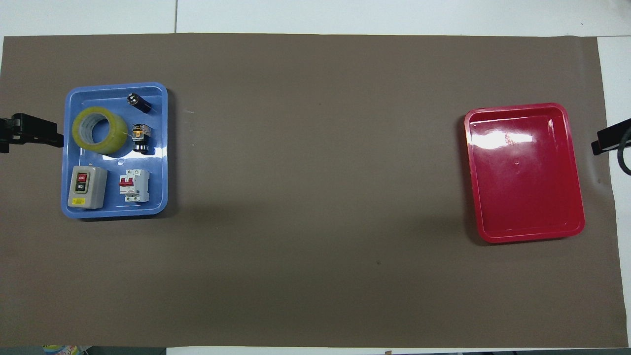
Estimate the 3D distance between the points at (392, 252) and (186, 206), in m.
0.527
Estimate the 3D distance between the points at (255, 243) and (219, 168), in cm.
21.1
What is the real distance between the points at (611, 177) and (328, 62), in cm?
77.2
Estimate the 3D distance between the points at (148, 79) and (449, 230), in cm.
86.5
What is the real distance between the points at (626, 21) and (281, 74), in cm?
92.3
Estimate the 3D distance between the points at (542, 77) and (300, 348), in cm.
92.5
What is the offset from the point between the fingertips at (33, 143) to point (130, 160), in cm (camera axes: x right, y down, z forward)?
-0.3, 1.4, 29.7
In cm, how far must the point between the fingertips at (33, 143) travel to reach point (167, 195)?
31.4
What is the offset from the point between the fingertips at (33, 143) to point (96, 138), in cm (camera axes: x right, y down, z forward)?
-9.4, -4.4, 30.4
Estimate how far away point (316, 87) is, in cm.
88.2
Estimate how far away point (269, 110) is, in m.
0.876
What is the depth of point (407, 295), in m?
0.826
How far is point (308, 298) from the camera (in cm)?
82.5
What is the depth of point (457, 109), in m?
0.877
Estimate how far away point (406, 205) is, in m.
0.848
